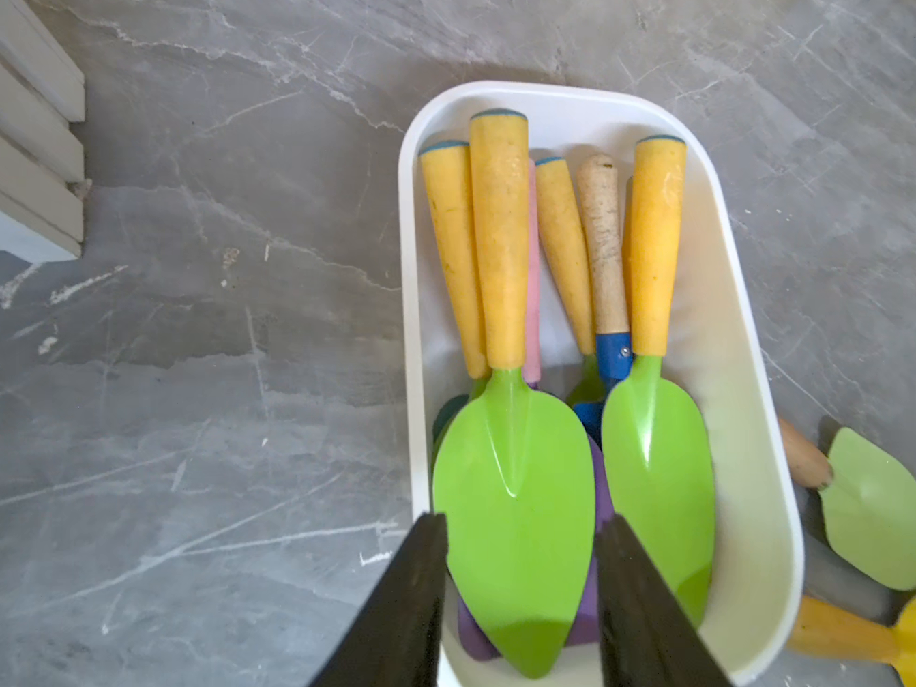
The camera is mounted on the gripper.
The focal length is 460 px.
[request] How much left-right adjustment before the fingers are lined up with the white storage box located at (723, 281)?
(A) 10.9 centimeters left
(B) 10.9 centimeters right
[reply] (B)
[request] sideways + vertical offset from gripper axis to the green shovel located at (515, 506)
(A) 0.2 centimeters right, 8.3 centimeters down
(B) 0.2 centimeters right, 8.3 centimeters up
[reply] (A)
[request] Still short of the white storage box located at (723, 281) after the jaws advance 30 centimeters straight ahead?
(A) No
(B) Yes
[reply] (A)
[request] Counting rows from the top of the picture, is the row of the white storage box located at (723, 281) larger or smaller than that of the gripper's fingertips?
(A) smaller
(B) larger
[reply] (A)
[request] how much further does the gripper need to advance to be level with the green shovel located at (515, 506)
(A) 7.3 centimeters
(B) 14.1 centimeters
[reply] (A)
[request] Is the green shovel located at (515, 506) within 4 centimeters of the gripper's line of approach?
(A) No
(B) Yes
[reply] (A)
